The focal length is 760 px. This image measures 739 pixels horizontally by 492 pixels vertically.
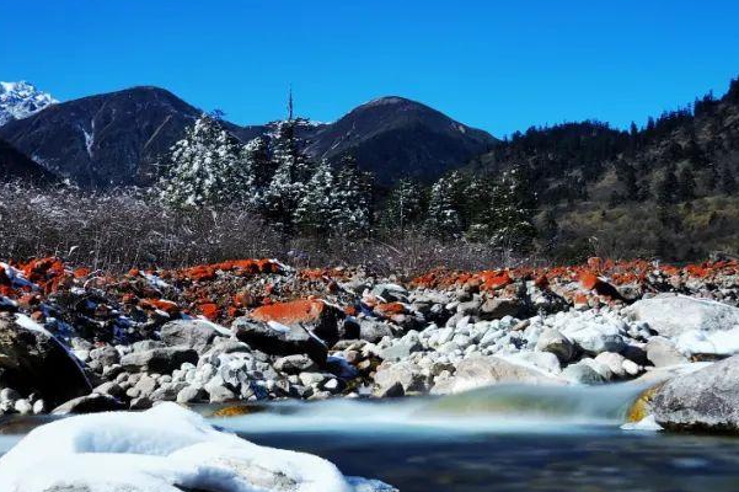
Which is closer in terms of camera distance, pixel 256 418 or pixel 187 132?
pixel 256 418

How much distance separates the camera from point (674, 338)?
371 inches

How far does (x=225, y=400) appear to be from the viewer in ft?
23.6

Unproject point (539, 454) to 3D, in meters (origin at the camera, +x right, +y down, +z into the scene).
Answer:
(1.09, 1.35, 4.90)

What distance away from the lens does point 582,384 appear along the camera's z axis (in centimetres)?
727

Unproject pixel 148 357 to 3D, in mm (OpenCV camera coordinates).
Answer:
(-2341, 1175, 7823)

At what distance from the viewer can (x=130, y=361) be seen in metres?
7.79

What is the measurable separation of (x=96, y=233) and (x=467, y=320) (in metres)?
8.17

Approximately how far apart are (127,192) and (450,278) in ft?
32.7

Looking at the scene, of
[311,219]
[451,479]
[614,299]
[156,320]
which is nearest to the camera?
[451,479]

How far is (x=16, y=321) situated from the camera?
21.2 ft

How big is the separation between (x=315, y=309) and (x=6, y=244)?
6828 millimetres

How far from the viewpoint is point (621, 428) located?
5.89 m

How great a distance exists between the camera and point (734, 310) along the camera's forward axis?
10.0 meters

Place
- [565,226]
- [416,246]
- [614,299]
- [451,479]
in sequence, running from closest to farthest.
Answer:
[451,479]
[614,299]
[416,246]
[565,226]

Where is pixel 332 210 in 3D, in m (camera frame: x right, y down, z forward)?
(-2.08, -1.87, 41.93)

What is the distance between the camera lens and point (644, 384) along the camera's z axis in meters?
6.97

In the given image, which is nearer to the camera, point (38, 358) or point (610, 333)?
point (38, 358)

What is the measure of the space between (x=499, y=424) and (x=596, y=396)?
1.08 m

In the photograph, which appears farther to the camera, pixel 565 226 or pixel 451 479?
pixel 565 226

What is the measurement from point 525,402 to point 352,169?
4049cm

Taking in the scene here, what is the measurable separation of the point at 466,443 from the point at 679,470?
148 cm

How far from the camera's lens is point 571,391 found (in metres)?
6.93
